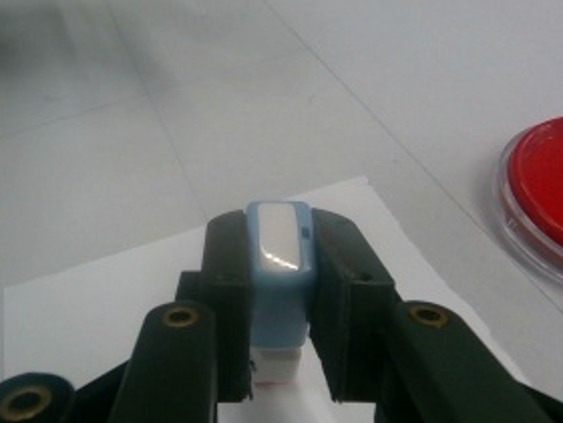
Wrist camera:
Tell me the distance between the white paper sheet at (105, 315) and the surface at (37, 379). Answer in millimetres. Leave out the unit.
92
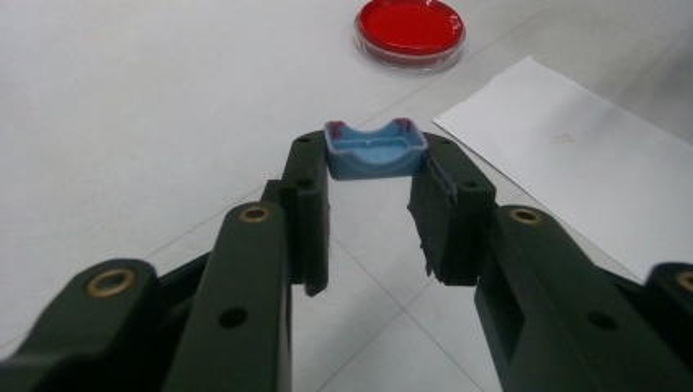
Tell me the distance between the surface at (384, 69) and the small blue cap at (376, 151). Answer in millimetres. Leave out the unit.
177
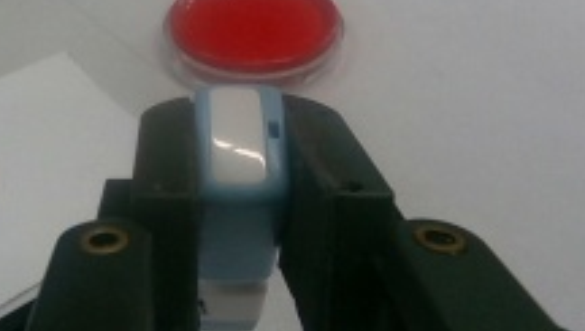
Tell me the distance between the surface at (337, 226) and the red dish at (255, 25). Answer in millimetres. Leave out the unit.
199
